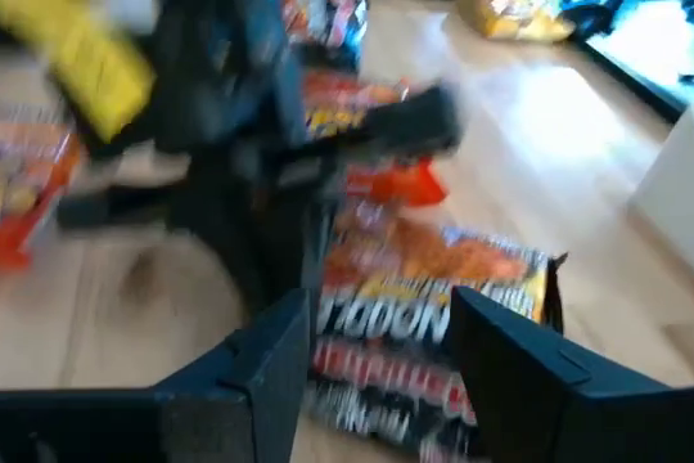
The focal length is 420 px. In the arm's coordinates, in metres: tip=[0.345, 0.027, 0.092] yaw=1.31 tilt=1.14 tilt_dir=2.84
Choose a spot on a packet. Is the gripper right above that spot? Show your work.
Packet: at (0, 160)
Going straight down, the gripper lands at: (346, 435)
Offset right in the picture ≈ -0.196 m
Offset up in the picture ≈ 0.124 m
Picture right, in the arm's axes = (cos(yaw), sin(yaw)) = (cos(1.31), sin(1.31)) = (0.258, 0.966)
Picture up, in the arm's axes = (-sin(yaw), cos(yaw)) = (-0.966, 0.258)
Move = offset right * picture right + offset up * picture up = -0.196 * (0.258, 0.966) + 0.124 * (-0.966, 0.258) = (-0.170, -0.157) m
Target = tip + move = (0.345, 0.027) + (-0.170, -0.157) = (0.175, -0.130) m
Length of the move = sqrt((-0.170)^2 + (-0.157)^2) = 0.231 m
Lined up (within 0.02 m)? 0.231 >= 0.02, so no
